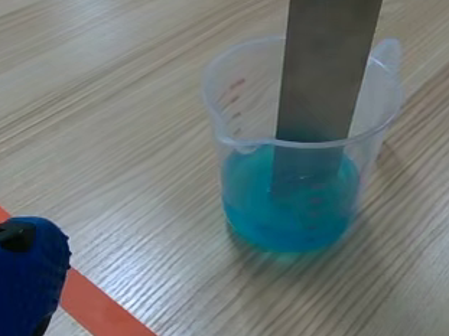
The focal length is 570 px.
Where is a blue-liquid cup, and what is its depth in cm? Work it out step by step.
Position in the image: (290, 192)
Endpoints: (215, 144), (380, 144)
Size in the image = 380 - 215 = 165 px
Real size: about 7.8 cm
Depth = focal length * real size / size in the image = 570 * 7.8 / 165 = 26.9 cm
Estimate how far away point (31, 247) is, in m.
0.10
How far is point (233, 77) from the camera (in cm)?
29.6
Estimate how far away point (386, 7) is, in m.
0.51
